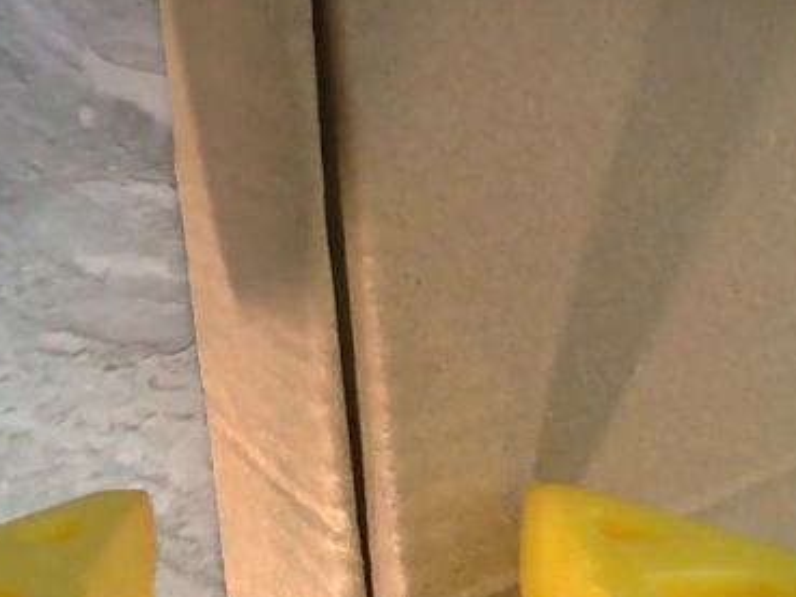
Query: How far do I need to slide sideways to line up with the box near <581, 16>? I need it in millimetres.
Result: Right 27 mm.
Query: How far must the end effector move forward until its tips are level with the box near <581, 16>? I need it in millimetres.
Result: Approx. 27 mm.
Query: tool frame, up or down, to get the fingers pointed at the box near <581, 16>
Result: Up.
